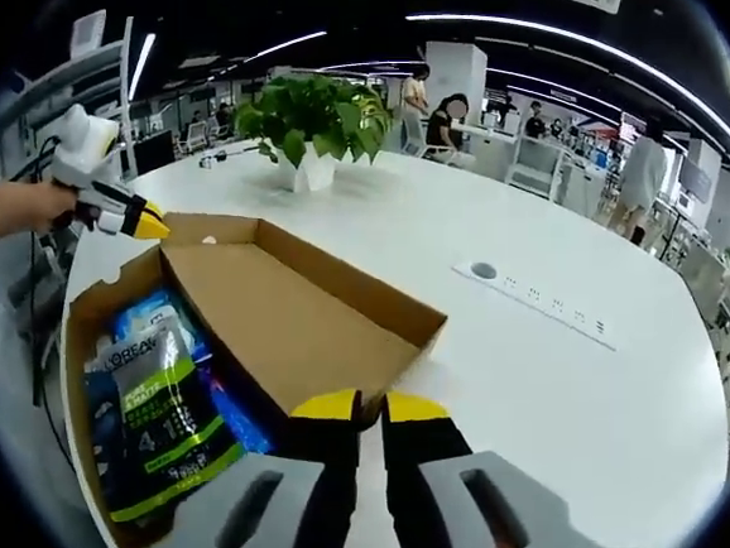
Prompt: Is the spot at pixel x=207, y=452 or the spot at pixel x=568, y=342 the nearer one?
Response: The spot at pixel x=207, y=452.

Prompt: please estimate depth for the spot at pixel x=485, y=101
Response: 449.9 centimeters.

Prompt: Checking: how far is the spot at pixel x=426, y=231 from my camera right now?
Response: 46.5 centimeters.

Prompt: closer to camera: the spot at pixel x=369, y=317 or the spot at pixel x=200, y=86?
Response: The spot at pixel x=369, y=317.

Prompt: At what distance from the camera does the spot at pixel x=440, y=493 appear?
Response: 4.4 centimeters.

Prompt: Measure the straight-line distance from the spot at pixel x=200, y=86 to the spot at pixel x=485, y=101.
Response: 645.0 centimeters.

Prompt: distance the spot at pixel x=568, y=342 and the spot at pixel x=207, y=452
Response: 38.2 centimeters.

